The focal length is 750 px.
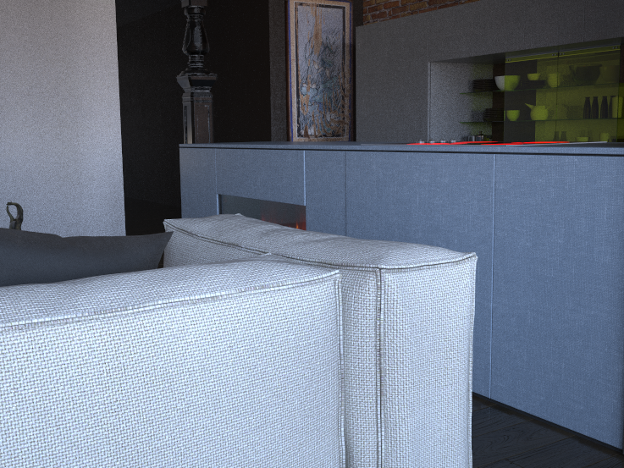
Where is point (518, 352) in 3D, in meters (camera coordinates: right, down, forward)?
(0.65, 0.37, 2.40)

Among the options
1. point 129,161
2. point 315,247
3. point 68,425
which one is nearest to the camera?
point 68,425

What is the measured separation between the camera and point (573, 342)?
2223 mm

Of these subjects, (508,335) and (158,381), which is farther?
(508,335)

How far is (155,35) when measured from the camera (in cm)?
940

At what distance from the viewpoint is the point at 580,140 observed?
5250mm

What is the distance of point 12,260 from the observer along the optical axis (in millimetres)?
1322

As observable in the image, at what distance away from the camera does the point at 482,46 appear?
17.9 feet

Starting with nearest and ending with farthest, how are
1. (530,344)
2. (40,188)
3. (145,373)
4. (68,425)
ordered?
(68,425)
(145,373)
(530,344)
(40,188)

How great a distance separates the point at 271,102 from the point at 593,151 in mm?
5311

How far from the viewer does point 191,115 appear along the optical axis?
4670 mm

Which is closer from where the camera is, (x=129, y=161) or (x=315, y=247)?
(x=315, y=247)

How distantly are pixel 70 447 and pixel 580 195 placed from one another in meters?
1.60

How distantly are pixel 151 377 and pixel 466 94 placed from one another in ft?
17.8

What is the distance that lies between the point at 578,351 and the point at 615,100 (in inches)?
129

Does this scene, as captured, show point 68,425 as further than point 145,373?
No

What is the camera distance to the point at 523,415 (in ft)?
7.91

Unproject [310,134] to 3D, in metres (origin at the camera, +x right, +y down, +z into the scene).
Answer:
(-0.02, -0.98, 7.41)

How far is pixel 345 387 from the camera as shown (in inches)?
57.5

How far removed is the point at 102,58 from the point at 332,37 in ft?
7.72

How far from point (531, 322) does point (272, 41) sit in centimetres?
533

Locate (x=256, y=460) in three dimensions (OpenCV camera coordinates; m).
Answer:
(-0.09, 0.38, 1.27)

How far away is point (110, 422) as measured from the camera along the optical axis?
3.67ft
